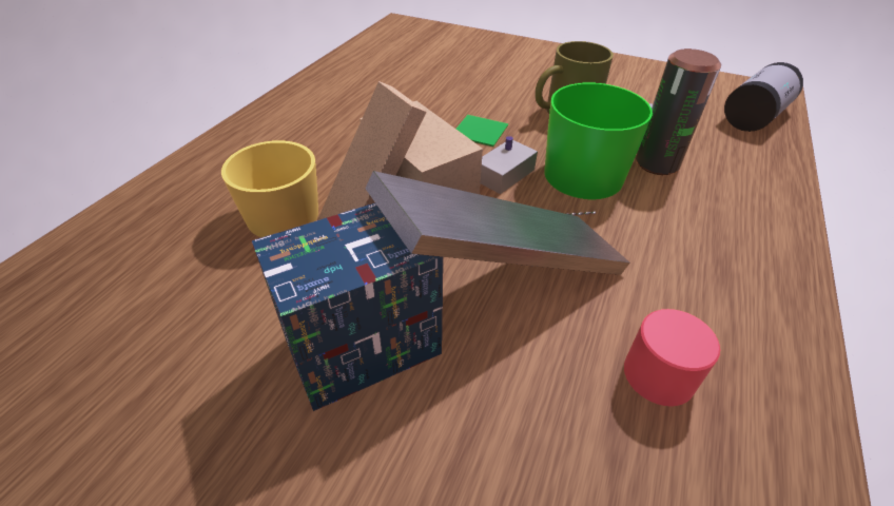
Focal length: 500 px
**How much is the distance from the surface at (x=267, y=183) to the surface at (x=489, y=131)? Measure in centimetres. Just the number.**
29.2

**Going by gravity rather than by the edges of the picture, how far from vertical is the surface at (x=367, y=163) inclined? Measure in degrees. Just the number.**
33

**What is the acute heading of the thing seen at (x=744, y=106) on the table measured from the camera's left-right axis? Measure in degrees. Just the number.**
45

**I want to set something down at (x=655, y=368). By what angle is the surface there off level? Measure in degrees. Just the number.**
90

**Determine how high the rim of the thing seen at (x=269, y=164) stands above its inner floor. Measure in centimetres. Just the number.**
6.1

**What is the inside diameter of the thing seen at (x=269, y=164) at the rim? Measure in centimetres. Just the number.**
8.1

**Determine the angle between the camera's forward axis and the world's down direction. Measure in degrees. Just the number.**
46

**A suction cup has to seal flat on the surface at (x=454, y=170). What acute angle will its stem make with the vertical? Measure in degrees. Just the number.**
90

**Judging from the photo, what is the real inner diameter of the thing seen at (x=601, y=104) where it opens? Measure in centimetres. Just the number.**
10.2

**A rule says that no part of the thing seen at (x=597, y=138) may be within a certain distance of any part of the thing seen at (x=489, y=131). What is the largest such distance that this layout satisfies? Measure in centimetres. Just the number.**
7.3

